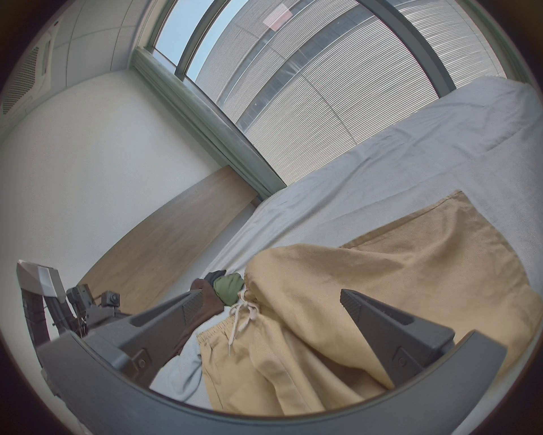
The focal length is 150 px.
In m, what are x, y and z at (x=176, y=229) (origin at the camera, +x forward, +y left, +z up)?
(0.805, 0.583, -0.070)

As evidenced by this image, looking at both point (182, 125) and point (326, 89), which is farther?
point (182, 125)

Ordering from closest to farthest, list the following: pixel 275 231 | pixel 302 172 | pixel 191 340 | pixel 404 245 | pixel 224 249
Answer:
1. pixel 404 245
2. pixel 191 340
3. pixel 275 231
4. pixel 224 249
5. pixel 302 172

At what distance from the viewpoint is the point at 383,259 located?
0.136 meters

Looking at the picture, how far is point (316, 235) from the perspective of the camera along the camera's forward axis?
0.335 metres

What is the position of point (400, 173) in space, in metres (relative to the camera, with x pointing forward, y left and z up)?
(0.265, -0.303, 0.104)

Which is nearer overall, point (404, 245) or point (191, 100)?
point (404, 245)

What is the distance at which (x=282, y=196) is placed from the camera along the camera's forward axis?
93.1 cm

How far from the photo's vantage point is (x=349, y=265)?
164 millimetres

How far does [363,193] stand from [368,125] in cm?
77.3

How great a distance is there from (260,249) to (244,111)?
1.180 m

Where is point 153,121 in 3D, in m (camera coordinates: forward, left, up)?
(0.954, 1.070, 0.881)

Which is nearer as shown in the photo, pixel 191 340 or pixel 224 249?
pixel 191 340

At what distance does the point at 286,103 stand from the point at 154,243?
1263 mm

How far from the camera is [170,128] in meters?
1.055

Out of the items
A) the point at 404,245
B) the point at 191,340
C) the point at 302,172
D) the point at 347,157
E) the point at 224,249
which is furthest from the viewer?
the point at 302,172

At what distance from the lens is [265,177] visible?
1179 mm

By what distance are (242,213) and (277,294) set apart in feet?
3.489

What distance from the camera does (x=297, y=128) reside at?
95.8 cm

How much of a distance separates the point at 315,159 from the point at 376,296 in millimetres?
1053

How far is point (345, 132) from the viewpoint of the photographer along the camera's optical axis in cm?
82.4

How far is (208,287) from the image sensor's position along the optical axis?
39.3cm

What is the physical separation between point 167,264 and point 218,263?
0.325 metres
